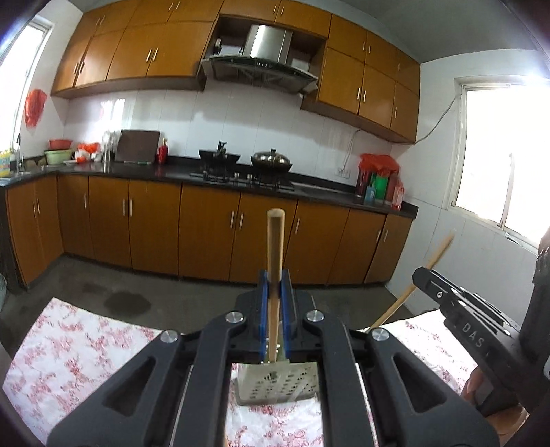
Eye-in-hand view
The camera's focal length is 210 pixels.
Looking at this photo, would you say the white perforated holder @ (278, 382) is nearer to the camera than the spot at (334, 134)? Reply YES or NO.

YES.

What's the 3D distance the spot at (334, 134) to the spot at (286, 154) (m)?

0.524m.

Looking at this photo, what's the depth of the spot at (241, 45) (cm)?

137.5cm.

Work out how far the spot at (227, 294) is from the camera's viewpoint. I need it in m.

1.417m.

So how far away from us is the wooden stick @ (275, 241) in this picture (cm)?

9.8cm.

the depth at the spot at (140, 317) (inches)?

38.4in.

